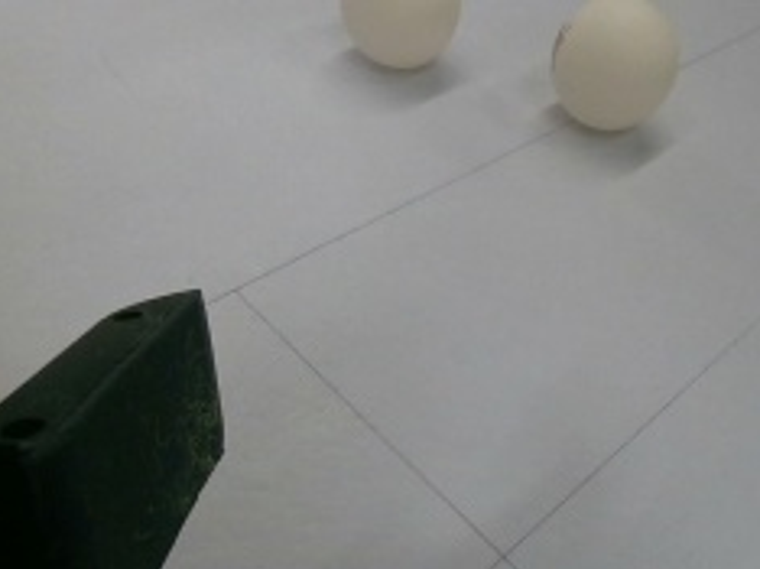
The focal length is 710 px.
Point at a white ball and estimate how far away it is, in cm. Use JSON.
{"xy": [615, 60], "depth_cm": 20.9}
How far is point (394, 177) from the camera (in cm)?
20.8
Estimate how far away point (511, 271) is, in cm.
19.0
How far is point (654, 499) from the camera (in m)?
0.15
